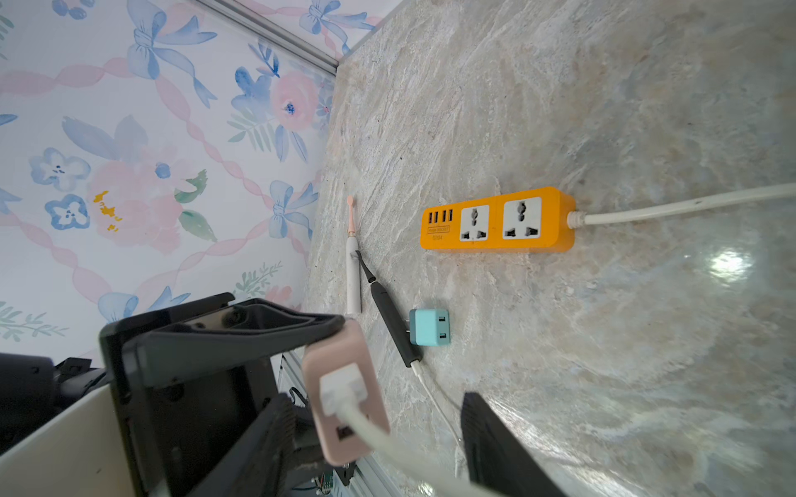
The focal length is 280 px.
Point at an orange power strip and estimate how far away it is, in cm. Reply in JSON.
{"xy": [515, 221], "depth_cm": 25.6}
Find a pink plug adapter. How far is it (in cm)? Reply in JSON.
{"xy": [341, 351], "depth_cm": 10.6}
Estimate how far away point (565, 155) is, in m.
0.26
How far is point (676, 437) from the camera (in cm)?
18.2
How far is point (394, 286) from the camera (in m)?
0.43
